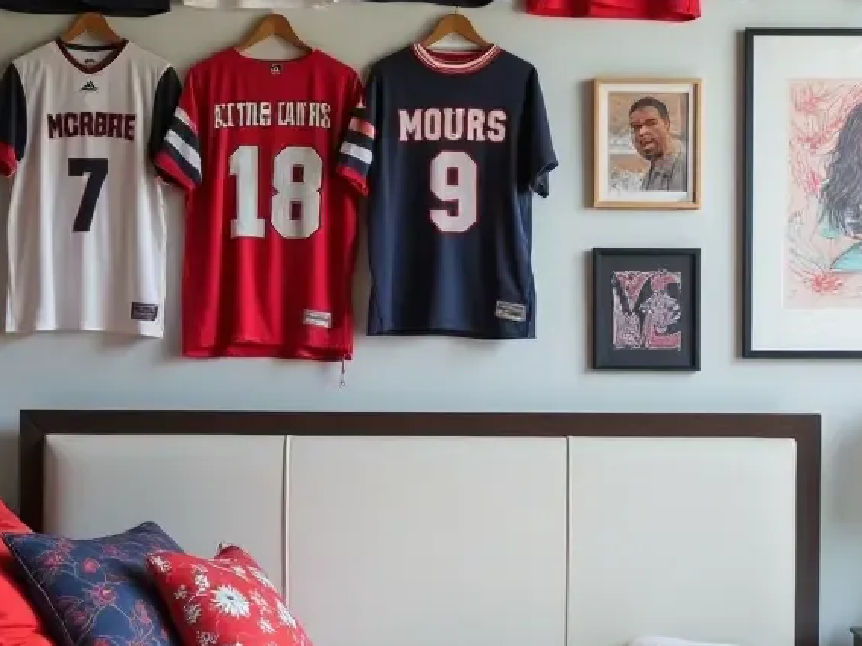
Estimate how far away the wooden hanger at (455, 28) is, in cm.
327.0
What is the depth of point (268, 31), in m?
3.268
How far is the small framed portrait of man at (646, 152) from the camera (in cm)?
327.0
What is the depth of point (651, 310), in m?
3.270
